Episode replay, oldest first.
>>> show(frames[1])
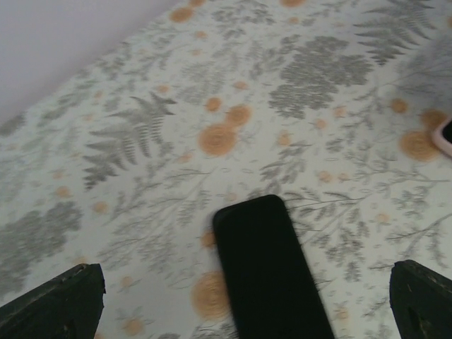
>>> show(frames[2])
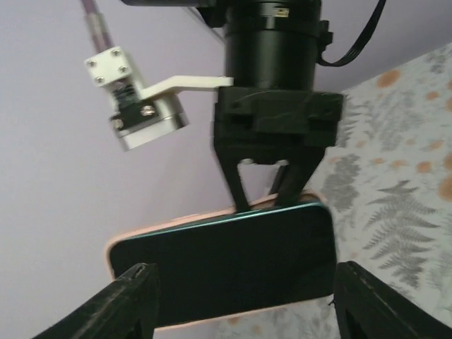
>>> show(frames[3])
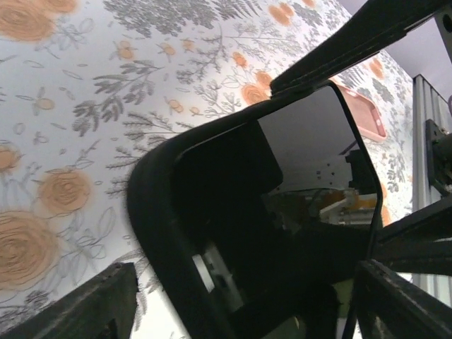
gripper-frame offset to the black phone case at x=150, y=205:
Left by 19mm / up by 40mm / back by 22mm.
